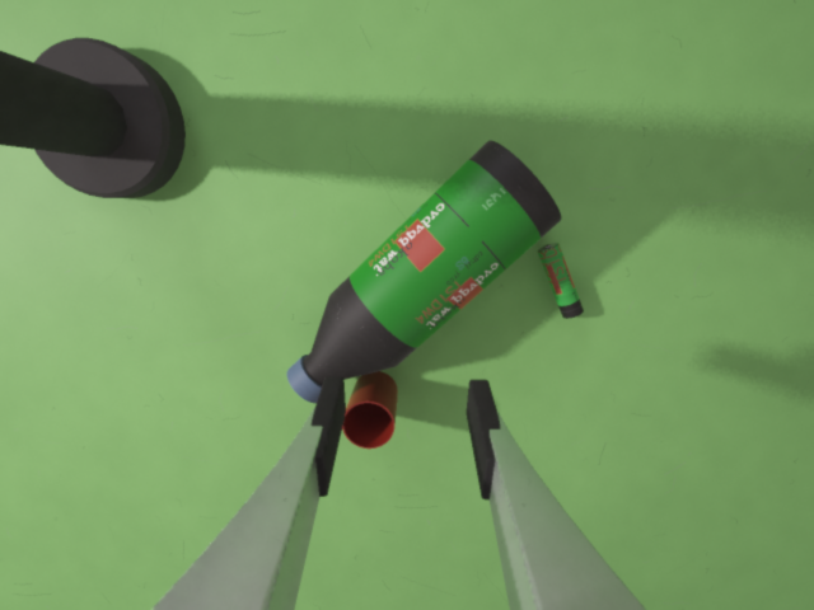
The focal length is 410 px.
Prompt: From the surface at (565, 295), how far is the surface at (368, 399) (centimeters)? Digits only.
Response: 14.5

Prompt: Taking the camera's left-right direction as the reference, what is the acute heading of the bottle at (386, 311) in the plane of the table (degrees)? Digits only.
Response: 44

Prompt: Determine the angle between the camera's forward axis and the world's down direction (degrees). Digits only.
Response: 14

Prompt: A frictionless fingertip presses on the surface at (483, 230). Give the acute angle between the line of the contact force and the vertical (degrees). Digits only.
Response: 1

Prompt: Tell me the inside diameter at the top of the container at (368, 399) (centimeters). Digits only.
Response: 3.1

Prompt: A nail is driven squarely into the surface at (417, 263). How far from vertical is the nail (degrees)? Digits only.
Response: 20

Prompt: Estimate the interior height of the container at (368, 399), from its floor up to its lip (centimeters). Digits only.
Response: 4.1

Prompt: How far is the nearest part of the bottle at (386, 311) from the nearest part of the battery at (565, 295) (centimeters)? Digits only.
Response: 1.7

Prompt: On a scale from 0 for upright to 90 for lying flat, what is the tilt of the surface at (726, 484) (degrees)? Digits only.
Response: 90

